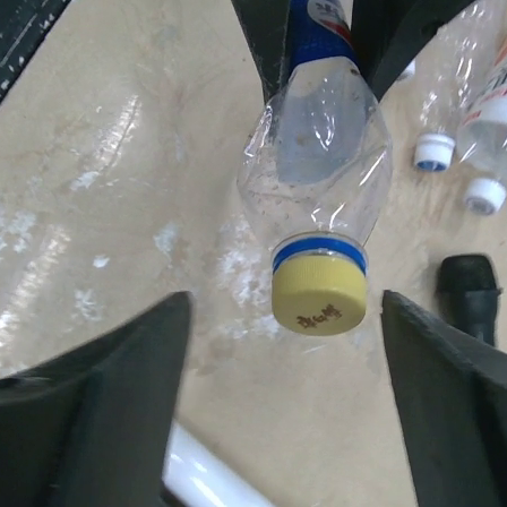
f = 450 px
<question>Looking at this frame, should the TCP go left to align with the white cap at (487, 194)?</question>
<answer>nope</answer>
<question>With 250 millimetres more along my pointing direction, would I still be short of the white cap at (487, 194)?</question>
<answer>nope</answer>
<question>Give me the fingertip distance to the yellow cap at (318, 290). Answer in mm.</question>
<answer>25 millimetres</answer>
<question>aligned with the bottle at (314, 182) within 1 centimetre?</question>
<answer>nope</answer>
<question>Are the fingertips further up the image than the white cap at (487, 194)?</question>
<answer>nope</answer>
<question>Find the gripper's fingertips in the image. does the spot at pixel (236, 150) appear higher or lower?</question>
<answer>higher</answer>
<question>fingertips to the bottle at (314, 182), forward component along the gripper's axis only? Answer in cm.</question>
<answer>2.9 centimetres</answer>
